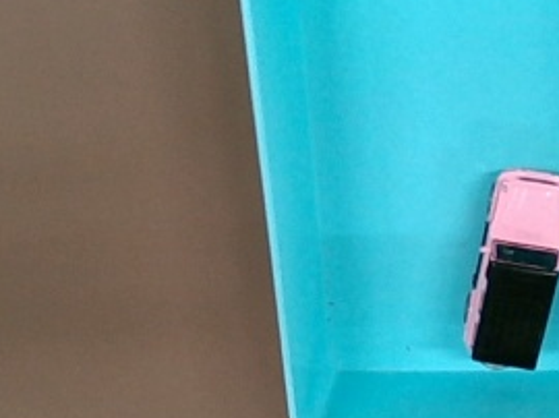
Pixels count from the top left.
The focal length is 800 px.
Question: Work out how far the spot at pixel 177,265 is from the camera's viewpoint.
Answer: 582 millimeters

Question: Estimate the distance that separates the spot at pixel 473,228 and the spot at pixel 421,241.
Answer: 36 millimeters

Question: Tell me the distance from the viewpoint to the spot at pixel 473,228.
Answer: 534 millimeters

